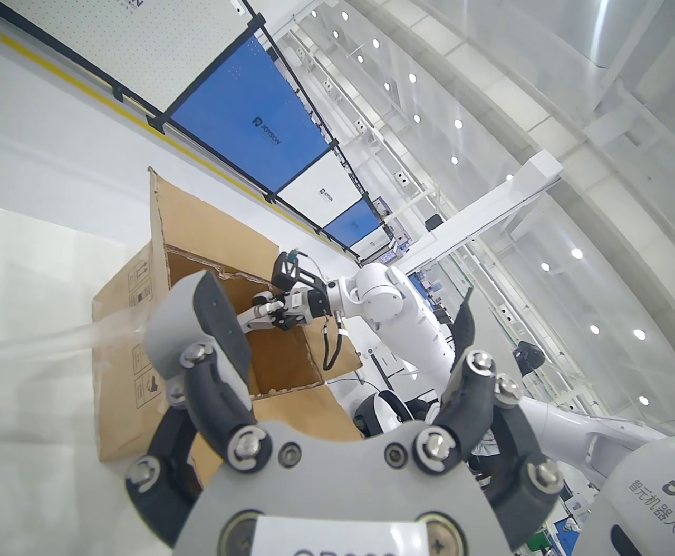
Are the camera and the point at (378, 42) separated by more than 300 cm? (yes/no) Yes.
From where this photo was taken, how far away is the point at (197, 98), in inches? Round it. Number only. 78
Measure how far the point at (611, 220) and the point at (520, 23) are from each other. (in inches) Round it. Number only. 182
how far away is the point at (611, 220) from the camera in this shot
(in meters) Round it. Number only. 5.23
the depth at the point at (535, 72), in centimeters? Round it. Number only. 508
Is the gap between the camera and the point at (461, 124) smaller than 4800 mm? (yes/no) No.
